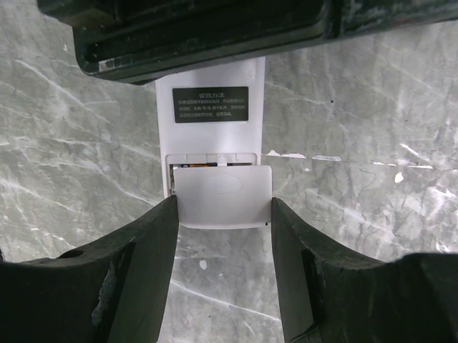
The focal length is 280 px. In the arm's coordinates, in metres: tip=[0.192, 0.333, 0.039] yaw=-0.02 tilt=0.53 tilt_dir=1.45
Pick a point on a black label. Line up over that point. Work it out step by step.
Black label: pixel (215, 103)
Going straight down, the gripper lands at: (224, 204)
Gap right in the picture: about -0.003 m
Gap up in the picture: about 0.052 m
Picture right, in the arm's axes = (cos(yaw), sin(yaw)) = (cos(-0.02), sin(-0.02)) = (1.000, -0.020)
Picture up, in the arm's axes = (-sin(yaw), cos(yaw)) = (0.020, 1.000)
Move = gap right * picture right + gap up * picture up = -0.003 * (1.000, -0.020) + 0.052 * (0.020, 1.000) = (-0.002, 0.052) m
New position = tip + move = (0.192, 0.333) + (-0.002, 0.052) = (0.190, 0.385) m
Distance to move = sqrt((-0.002)^2 + 0.052^2) = 0.052 m
Lined up to begin with (within 0.02 m)? 0.052 >= 0.02, so no
